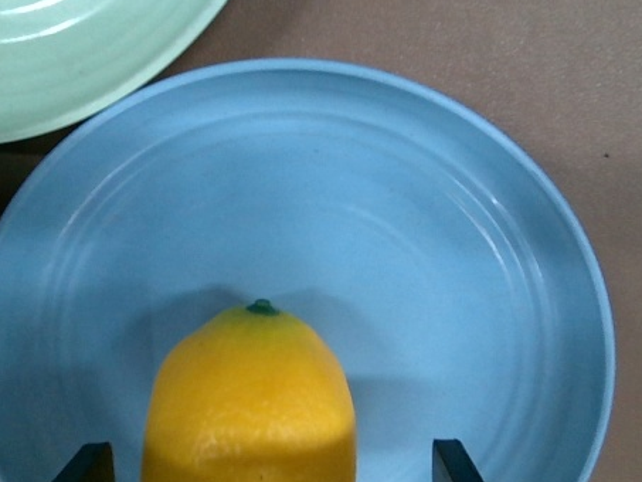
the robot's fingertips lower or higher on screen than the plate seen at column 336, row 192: lower
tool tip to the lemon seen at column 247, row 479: 39 mm
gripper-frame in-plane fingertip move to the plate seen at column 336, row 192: 19 mm to the right, 77 mm up
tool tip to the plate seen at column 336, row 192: 80 mm
